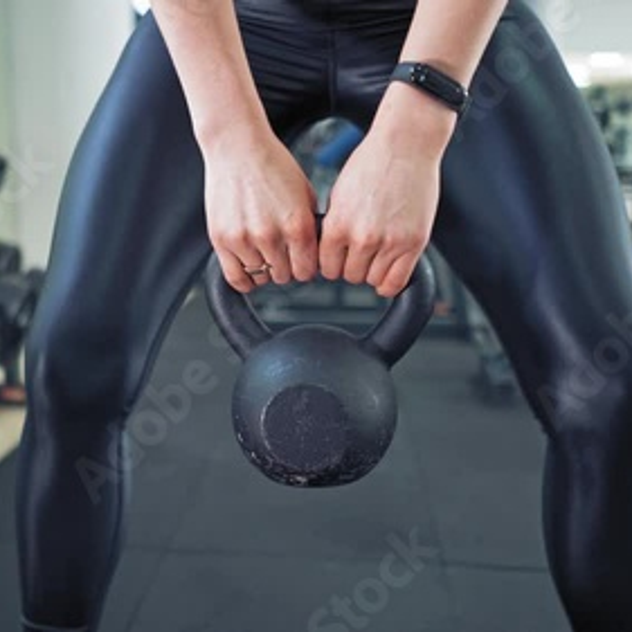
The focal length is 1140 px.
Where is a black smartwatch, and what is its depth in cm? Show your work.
Location: (435, 84)
Edges: (396, 66), (468, 104)
Apparent size = sqrt((468 - 396)**2 + (104 - 66)**2) = 81 px
Real size ~ 6.9 cm
Depth = focal length * real size / apparent size = 1140 * 6.9 / 81 = 97.1 cm
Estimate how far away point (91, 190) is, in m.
1.090
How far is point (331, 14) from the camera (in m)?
1.096
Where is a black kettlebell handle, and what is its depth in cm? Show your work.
Location: (372, 342)
Edges: (210, 309), (430, 318)
Apparent size = sqrt((430 - 210)**2 + (318 - 309)**2) = 220 px
Real size ~ 18.9 cm
Depth = focal length * real size / apparent size = 1140 * 18.9 / 220 = 97.9 cm
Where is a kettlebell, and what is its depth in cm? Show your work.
Location: (318, 385)
Edges: (237, 435), (432, 309)
Apparent size = sqrt((432 - 237)**2 + (435 - 309)**2) = 232 px
Real size ~ 19.0 cm
Depth = focal length * real size / apparent size = 1140 * 19.0 / 232 = 93.4 cm
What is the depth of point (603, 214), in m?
1.038
